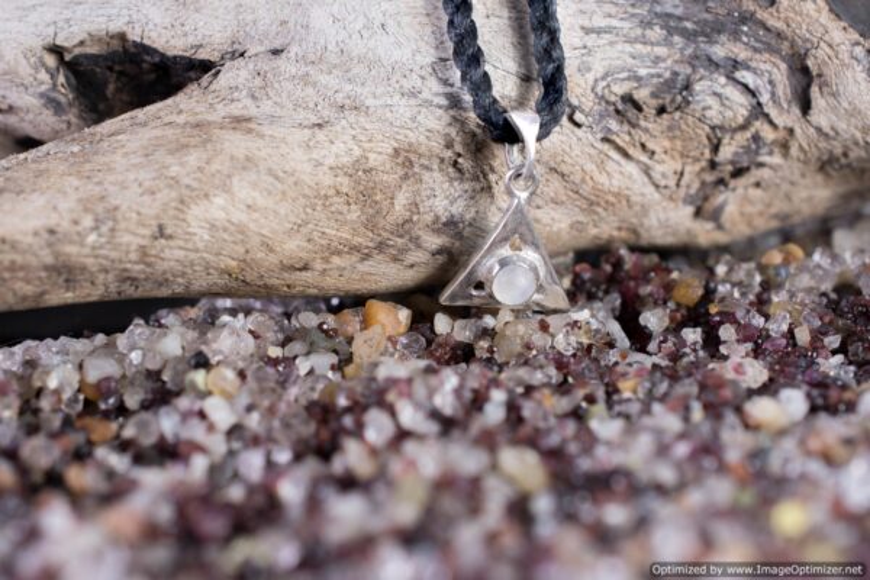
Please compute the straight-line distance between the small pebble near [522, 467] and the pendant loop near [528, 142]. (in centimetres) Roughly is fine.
4 centimetres.
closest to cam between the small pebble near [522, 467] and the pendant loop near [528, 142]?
The small pebble.
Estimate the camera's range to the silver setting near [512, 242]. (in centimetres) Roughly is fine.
16 centimetres.
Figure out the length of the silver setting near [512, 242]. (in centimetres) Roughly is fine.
2 centimetres.
